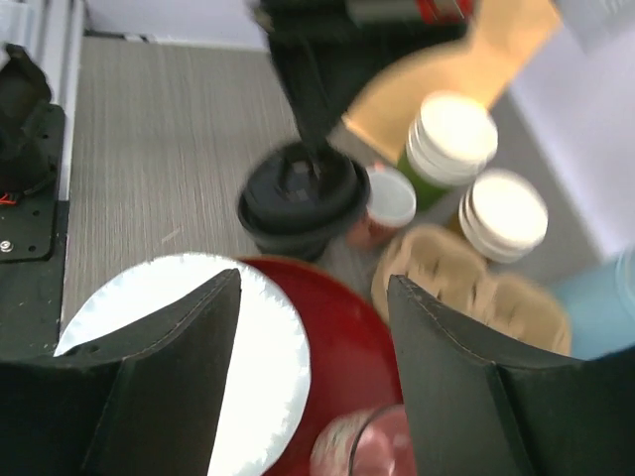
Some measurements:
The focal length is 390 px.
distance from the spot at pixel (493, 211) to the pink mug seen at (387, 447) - 25.1 cm.
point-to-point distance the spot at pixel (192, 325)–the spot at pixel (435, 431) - 6.4 cm.
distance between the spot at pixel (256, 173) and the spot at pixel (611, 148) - 59.8 cm.
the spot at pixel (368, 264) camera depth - 46.8 cm.
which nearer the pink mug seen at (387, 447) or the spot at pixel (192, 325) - The spot at pixel (192, 325).
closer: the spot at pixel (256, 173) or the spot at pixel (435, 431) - The spot at pixel (435, 431).
